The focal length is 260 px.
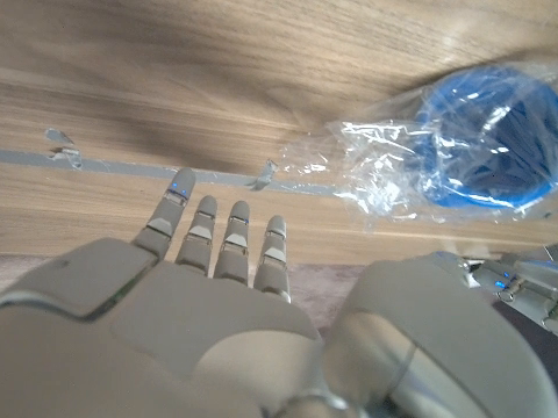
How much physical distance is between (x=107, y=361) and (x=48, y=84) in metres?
0.171

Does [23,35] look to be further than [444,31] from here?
No

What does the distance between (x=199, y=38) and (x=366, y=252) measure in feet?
1.522

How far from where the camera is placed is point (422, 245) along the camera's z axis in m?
0.516

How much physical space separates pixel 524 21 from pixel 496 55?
0.017 metres

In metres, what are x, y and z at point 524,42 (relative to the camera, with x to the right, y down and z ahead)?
(0.139, -0.088, 0.168)

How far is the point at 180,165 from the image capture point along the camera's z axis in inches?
8.73

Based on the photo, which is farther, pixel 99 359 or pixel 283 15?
pixel 283 15

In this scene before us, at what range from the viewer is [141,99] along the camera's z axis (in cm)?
15.9

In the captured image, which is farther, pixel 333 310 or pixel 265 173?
pixel 333 310

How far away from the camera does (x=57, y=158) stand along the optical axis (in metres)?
0.185

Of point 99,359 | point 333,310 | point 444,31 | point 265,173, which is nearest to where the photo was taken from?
point 99,359

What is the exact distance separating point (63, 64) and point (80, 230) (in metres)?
0.245

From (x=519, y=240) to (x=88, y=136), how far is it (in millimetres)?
709

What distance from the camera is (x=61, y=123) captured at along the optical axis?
6.53 inches

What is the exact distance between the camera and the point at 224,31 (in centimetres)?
13.5

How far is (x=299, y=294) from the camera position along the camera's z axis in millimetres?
507

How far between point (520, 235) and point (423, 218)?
0.255 m

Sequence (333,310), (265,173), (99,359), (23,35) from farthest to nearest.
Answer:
(333,310), (265,173), (23,35), (99,359)

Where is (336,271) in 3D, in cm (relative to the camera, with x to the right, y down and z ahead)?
(12.0, 12.5, 56.8)

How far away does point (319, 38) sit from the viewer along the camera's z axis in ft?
0.477

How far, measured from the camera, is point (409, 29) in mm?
150

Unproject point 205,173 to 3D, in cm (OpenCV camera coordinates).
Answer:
(-7.0, -3.0, 23.7)
